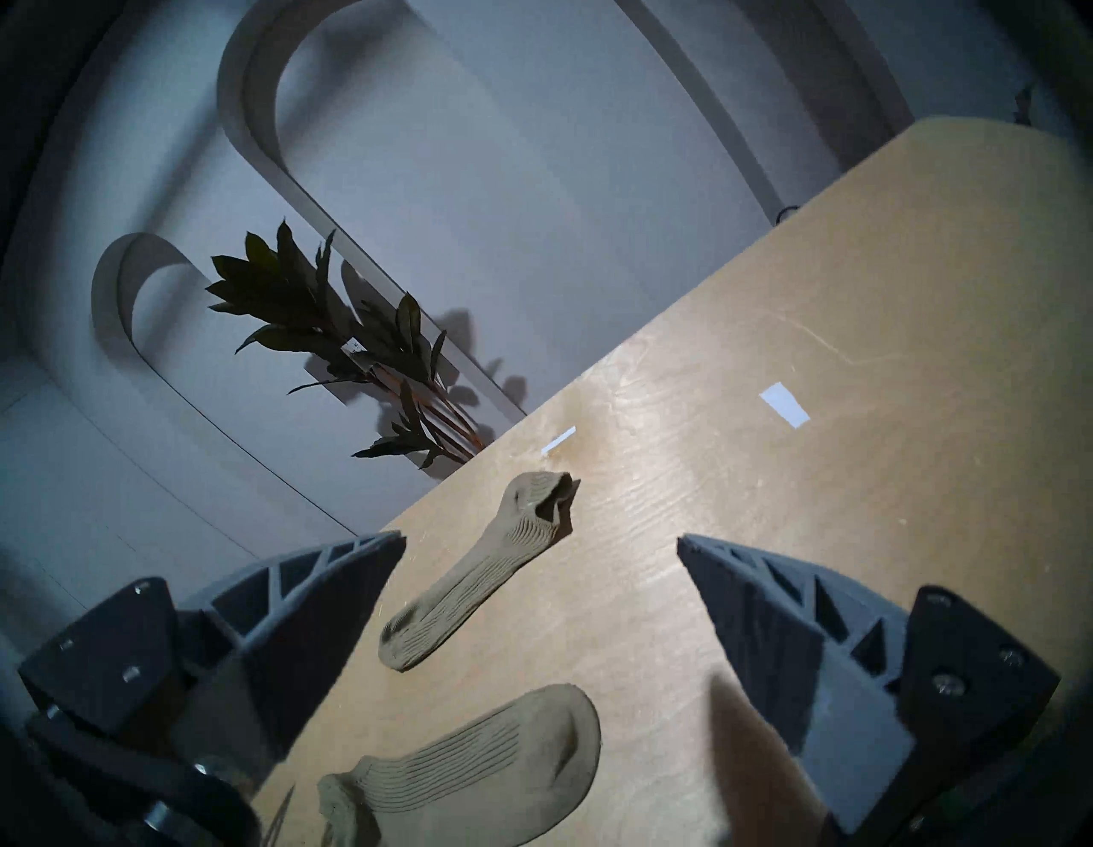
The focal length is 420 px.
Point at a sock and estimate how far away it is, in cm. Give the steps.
Location: (521, 530)
Edge pixels: (394, 669), (565, 473)
Size in the image = sqrt((565 - 394)^2 + (669 - 473)^2) = 260 px
Real size ≈ 21.1 cm
Distance = focal length * real size / size in the image = 420 * 21.1 / 260 = 34.1 cm
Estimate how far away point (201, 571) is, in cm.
187.9
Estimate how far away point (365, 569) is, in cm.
9.0
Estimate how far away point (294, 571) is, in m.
0.076
